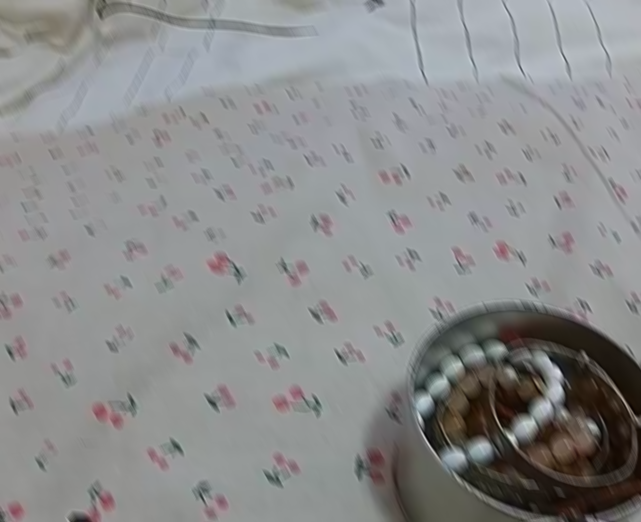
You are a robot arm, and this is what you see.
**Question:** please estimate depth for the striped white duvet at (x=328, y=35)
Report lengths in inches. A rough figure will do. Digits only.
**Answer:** 21

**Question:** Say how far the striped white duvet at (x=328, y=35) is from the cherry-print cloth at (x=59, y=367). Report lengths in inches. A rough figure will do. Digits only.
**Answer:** 17

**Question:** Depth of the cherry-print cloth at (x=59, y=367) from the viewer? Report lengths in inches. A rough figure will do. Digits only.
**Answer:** 9

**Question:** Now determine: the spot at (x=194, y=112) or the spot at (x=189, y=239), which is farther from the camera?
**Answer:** spot at (x=194, y=112)

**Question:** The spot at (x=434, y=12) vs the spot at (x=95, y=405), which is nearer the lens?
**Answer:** spot at (x=95, y=405)

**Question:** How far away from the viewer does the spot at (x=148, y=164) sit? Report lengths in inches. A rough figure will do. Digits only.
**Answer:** 16

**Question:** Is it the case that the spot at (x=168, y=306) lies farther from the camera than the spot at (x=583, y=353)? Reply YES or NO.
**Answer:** YES

